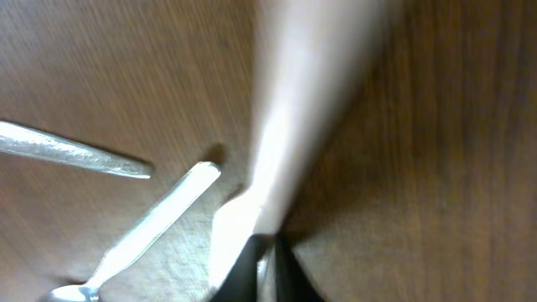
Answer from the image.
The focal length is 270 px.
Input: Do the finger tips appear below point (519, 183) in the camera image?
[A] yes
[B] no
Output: A
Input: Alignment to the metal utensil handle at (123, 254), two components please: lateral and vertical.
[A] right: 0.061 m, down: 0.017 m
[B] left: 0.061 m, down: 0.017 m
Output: B
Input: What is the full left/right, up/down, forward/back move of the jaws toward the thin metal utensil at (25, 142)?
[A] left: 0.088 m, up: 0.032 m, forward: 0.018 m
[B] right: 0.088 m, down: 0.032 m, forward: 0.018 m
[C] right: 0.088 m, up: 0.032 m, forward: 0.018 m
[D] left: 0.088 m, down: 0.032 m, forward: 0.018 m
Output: A
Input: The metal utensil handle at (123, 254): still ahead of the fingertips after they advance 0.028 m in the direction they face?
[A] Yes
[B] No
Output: B
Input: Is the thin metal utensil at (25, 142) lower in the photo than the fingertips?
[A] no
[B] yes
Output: A
